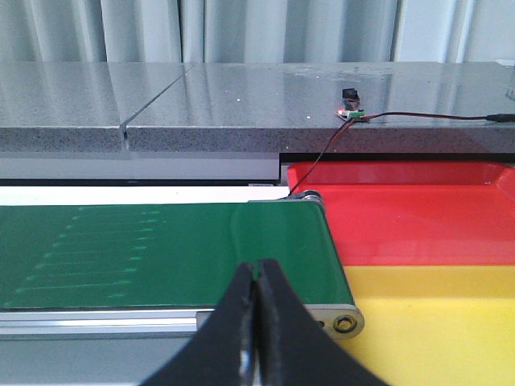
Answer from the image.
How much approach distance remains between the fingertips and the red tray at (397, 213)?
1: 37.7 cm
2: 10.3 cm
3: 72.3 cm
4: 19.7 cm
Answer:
1
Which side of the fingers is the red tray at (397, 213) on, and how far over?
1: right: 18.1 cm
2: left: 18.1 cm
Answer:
1
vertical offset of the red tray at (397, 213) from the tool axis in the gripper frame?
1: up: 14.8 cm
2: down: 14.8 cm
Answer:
2
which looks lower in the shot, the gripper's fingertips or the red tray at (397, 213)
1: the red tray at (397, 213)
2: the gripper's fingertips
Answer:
2
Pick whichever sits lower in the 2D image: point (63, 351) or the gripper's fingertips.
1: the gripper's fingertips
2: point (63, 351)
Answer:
2
